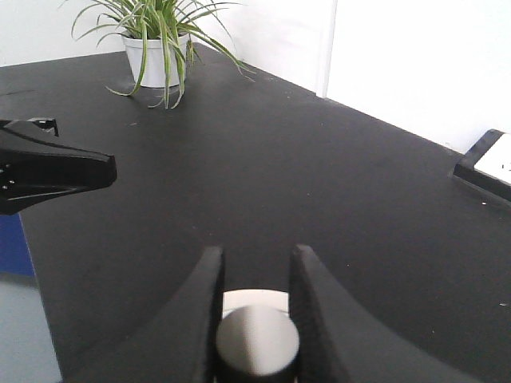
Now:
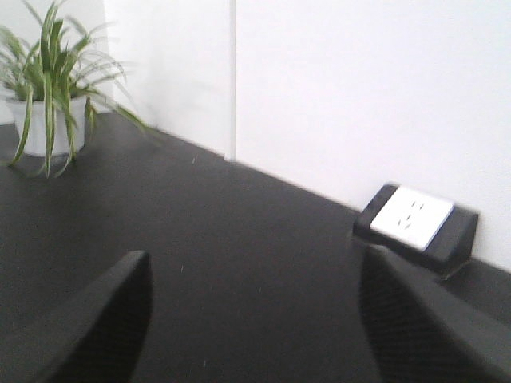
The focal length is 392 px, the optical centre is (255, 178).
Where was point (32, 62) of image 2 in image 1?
[146, 1]
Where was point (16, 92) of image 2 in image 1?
[126, 27]
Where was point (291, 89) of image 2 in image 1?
[397, 31]
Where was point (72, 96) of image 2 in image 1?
[179, 33]
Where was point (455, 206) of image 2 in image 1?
out of view
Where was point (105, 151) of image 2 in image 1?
[205, 85]
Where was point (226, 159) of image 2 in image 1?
[318, 96]
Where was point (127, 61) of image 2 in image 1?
out of view
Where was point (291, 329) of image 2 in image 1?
[411, 249]
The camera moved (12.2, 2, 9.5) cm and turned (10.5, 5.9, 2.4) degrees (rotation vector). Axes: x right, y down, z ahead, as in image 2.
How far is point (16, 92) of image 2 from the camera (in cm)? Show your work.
Match in image 1: (126, 27)
Lens distortion: small
Corrected for the turn = (126, 27) rotated by (-10.5, -5.9, -2.4) degrees = (83, 107)
Parallax in x = 83 - 16 = 67 px
Pixels from centre = 83 - 255 = -172 px
Depth = (focal length * move right - pixels from centre * move ahead) / parallax = (392 * 12.2 - (-172) * 9.5) / 67 = (4782.4 - (-1634)) / 67 = 6416.4 / 67 = 95.8 cm
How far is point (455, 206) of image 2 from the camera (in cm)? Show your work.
Match in image 1: out of view, so can't triangulate
Depth ~ 56.6 cm
